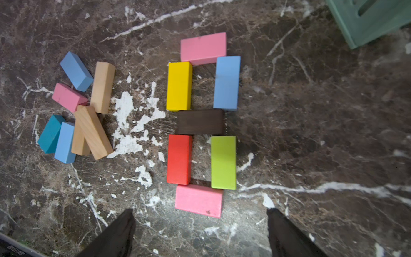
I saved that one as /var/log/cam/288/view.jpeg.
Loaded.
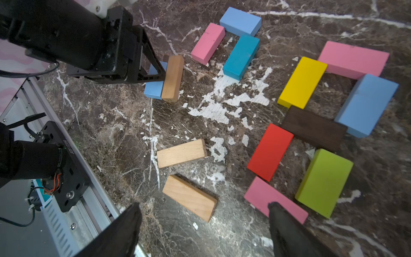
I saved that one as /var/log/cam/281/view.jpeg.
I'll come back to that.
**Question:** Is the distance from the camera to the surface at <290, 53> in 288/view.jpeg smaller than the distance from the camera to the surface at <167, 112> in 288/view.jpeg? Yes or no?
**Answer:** Yes.

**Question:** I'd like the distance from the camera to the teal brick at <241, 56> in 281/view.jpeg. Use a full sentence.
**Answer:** Measured from the camera, the teal brick at <241, 56> in 281/view.jpeg is 21.3 cm away.

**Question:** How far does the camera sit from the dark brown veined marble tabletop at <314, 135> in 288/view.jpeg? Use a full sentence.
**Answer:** The dark brown veined marble tabletop at <314, 135> in 288/view.jpeg has a depth from the camera of 17.9 cm.

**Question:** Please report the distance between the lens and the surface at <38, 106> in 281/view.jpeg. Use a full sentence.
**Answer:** The distance between the lens and the surface at <38, 106> in 281/view.jpeg is 37.5 cm.

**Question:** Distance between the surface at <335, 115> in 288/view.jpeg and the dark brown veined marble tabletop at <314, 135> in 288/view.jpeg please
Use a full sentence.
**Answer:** Measured point to point, the surface at <335, 115> in 288/view.jpeg and the dark brown veined marble tabletop at <314, 135> in 288/view.jpeg are 2.9 cm apart.

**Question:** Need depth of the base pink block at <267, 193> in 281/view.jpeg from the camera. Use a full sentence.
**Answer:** In camera coordinates, the base pink block at <267, 193> in 281/view.jpeg has a depth of 16.5 cm.

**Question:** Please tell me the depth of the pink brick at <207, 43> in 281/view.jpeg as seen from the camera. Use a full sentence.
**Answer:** Measured from the camera, the pink brick at <207, 43> in 281/view.jpeg is 23.6 cm away.

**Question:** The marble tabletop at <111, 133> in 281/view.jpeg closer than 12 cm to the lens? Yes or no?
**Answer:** No.

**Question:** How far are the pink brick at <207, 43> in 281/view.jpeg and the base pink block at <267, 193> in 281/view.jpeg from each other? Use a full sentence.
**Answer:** The Euclidean distance from the pink brick at <207, 43> in 281/view.jpeg to the base pink block at <267, 193> in 281/view.jpeg measures 22.2 cm.

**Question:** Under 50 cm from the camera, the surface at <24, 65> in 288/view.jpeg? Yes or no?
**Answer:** Yes.

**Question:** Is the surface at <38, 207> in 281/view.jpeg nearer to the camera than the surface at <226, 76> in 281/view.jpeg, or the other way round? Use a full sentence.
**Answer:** Of the surface at <226, 76> in 281/view.jpeg and the surface at <38, 207> in 281/view.jpeg, the camera is closer to the surface at <226, 76> in 281/view.jpeg.

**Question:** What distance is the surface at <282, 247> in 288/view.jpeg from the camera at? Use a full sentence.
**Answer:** Seen from the camera, the surface at <282, 247> in 288/view.jpeg lies at a depth of 8.0 cm.

